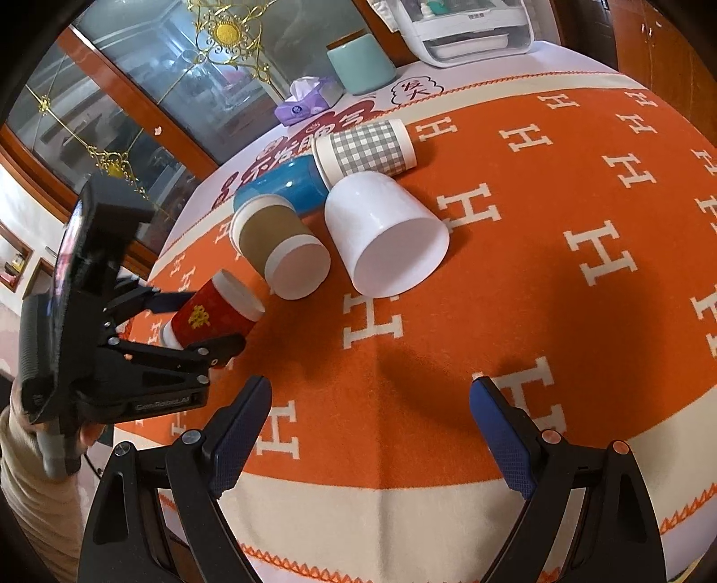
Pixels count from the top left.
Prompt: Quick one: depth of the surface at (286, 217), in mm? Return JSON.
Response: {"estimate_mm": 225}

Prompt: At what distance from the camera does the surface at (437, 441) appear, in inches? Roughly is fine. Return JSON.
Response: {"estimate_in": 6}

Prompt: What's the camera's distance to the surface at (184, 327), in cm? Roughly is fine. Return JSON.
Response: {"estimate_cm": 18}

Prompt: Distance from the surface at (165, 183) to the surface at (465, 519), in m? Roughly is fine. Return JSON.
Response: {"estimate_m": 1.63}

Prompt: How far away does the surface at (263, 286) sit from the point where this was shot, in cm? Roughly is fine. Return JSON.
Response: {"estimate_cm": 29}

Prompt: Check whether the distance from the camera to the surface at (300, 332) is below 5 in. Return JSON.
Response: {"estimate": false}

